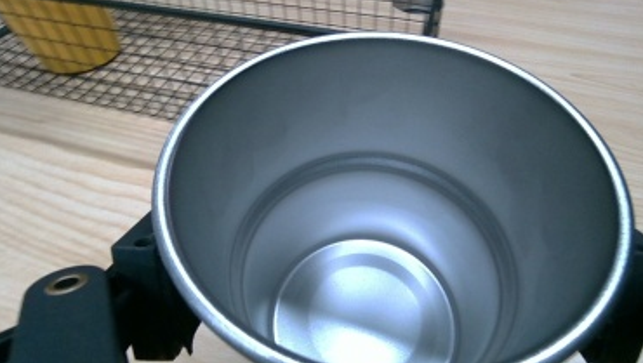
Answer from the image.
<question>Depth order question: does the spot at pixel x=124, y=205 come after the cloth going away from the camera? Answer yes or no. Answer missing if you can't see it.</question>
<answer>missing</answer>
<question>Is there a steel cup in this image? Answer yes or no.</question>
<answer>yes</answer>
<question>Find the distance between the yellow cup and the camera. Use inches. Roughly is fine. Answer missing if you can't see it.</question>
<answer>It's roughly 10 inches from the lens.</answer>
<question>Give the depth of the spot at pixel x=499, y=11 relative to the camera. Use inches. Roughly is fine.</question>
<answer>Close to 13 inches.</answer>
